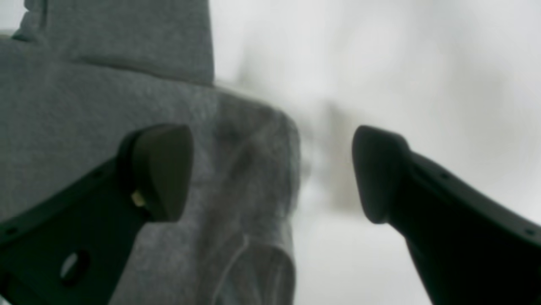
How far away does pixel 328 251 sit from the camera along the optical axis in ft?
0.507

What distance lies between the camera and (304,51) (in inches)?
6.22

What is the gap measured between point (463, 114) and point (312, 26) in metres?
0.108

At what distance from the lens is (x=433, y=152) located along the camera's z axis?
0.139 m

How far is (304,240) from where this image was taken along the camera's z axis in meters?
0.150

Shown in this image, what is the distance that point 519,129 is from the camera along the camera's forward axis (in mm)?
128

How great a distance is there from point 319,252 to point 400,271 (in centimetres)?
5.0

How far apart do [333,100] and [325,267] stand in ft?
0.366

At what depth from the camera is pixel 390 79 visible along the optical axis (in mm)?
144

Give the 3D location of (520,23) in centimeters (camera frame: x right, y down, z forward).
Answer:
(14.2, -7.3, 12.8)

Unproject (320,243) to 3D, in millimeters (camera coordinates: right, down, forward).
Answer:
(33, 61, 156)

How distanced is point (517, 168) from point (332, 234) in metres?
0.111

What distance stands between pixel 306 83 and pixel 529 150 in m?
0.132

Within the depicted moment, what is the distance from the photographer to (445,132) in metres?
0.137

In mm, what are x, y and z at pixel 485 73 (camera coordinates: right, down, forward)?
(124, -45, 132)

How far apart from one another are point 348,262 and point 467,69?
5.43 inches

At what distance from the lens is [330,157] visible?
154 mm

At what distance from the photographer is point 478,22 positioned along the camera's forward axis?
133 millimetres
